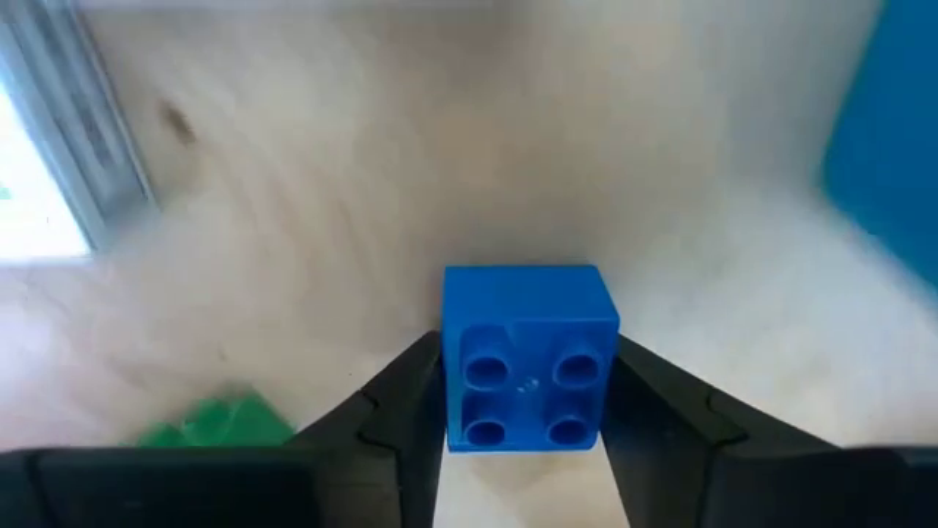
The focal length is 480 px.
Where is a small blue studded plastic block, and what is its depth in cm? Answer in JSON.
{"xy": [529, 314], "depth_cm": 8.5}
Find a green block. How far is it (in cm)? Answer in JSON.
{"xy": [229, 423], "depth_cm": 11.3}
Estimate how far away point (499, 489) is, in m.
0.14
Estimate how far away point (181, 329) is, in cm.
11.0
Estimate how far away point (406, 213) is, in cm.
9.8
